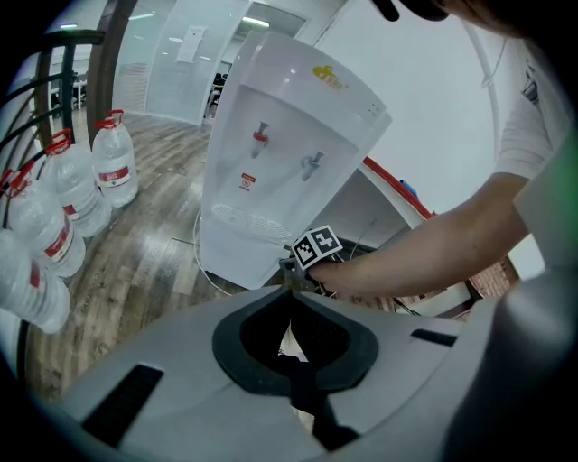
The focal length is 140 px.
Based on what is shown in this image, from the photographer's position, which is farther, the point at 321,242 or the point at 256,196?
the point at 256,196

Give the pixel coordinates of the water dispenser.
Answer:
(290, 153)

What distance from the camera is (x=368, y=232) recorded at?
1182 millimetres

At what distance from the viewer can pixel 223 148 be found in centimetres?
23.5

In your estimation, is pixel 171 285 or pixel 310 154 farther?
pixel 171 285

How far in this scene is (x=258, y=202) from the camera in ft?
1.171

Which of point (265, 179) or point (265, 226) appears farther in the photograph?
point (265, 226)

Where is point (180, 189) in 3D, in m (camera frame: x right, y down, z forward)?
(-0.821, -0.305, 0.869)

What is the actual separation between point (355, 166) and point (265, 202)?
0.236 metres

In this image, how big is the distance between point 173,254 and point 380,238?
171.2 cm

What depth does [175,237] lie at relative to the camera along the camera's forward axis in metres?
0.647

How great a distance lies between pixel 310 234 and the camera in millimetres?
282

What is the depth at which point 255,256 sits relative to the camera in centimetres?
48.3

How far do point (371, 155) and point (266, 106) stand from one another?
2.457ft

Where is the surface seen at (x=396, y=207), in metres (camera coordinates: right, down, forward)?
(0.380, -0.073, 0.400)

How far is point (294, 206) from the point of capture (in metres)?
0.366

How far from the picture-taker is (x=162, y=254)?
0.556 m

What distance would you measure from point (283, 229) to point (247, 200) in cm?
13.4
